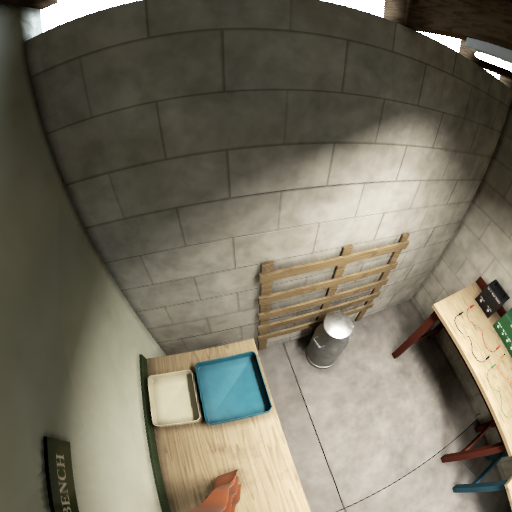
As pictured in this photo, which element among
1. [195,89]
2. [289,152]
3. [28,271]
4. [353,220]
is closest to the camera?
[28,271]

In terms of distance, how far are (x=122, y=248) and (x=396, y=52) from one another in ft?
4.696

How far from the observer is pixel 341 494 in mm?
1234

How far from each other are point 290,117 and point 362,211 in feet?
2.251

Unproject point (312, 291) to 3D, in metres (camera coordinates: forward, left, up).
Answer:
(1.620, -0.369, -0.232)

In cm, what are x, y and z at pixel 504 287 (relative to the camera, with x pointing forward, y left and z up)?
(129.9, -195.4, -24.8)

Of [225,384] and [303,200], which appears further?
[225,384]

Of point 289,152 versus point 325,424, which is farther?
point 325,424

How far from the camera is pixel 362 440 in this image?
154.0cm

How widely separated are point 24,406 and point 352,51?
141.5 centimetres

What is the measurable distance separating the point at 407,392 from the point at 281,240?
1.887 m

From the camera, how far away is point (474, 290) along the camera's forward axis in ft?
4.999

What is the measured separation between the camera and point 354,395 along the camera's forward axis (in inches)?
71.85

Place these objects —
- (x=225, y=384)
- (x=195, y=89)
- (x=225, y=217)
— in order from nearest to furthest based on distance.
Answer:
(x=195, y=89), (x=225, y=217), (x=225, y=384)

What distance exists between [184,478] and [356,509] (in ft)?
4.703

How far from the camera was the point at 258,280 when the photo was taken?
4.732 feet

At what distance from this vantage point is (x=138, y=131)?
2.316 feet

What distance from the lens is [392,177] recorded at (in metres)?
1.144

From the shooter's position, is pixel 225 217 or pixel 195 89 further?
pixel 225 217

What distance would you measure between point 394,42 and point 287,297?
149.1 cm

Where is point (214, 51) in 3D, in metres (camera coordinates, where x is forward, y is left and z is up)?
(0.589, 0.126, 0.622)

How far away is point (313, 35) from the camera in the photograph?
1.970ft

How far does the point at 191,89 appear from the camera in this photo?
66.1cm
